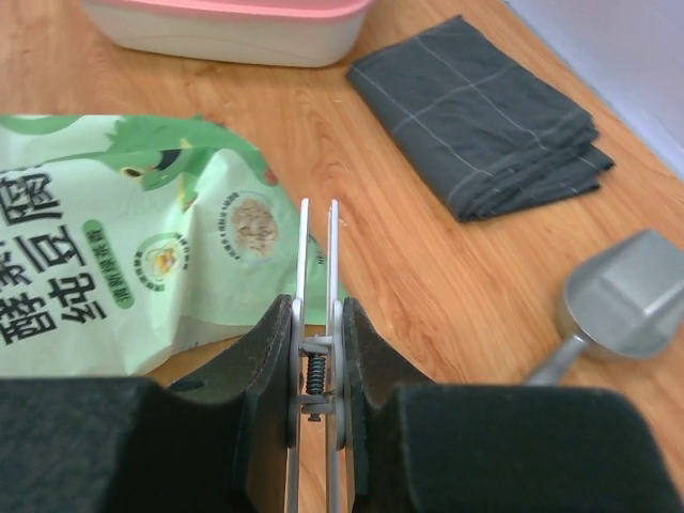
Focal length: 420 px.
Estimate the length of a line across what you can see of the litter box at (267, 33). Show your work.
True span ~ 29.3 cm
Opposite edges: (104, 33), (358, 33)
Span in pixels = 358 - 104 = 254 px
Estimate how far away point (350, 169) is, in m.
0.419
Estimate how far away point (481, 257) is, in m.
0.375
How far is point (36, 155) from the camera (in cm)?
27.2
